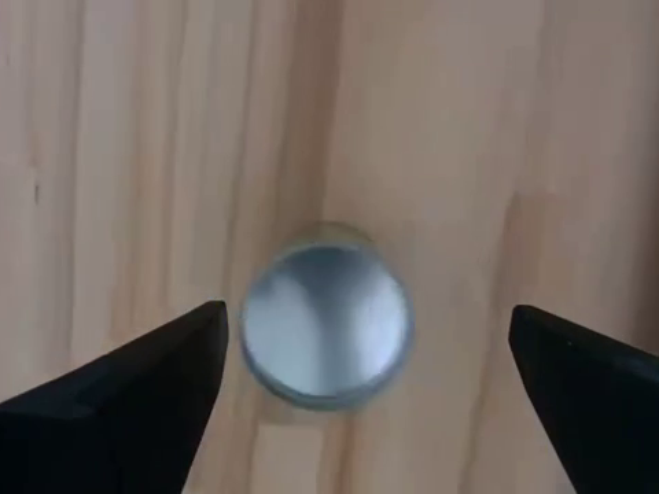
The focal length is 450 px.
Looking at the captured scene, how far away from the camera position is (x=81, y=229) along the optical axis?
0.264m

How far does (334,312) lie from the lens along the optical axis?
168 mm

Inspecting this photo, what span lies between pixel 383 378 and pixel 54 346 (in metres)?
0.214

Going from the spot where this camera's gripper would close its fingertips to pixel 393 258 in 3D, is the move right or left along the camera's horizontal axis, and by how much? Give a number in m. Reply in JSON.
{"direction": "right", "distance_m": 0.026}

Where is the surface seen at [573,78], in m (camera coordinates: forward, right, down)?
(0.255, 0.142, -0.098)

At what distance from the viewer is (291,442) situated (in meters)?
0.281

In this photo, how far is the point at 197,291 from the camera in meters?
0.269

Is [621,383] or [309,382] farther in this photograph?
[309,382]

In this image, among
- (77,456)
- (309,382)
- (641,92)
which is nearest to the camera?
(77,456)

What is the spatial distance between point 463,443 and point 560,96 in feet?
0.728

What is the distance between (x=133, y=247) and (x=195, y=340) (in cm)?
20.3

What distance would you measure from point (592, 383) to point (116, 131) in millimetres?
263

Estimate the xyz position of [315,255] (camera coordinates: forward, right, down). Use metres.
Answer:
(0.165, -0.005, 0.003)

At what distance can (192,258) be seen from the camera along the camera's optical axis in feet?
0.874

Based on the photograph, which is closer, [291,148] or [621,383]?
[621,383]

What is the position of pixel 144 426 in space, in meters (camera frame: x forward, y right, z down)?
(0.068, -0.028, 0.028)

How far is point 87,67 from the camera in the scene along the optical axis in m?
0.253

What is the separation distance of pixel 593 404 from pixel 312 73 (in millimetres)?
225

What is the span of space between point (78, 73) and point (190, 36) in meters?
0.067

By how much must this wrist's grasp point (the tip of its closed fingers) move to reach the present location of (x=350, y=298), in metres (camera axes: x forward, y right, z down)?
(0.058, -0.004, -0.001)

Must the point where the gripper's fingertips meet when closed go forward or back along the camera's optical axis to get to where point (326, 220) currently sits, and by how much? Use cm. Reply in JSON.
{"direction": "forward", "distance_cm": 15.5}

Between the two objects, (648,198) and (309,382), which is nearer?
(309,382)

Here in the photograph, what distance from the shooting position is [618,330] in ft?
0.895

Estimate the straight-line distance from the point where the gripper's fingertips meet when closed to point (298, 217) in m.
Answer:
0.162

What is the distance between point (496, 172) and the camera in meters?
0.261

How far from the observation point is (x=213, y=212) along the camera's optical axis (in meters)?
0.263

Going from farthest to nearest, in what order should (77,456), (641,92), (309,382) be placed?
1. (641,92)
2. (309,382)
3. (77,456)
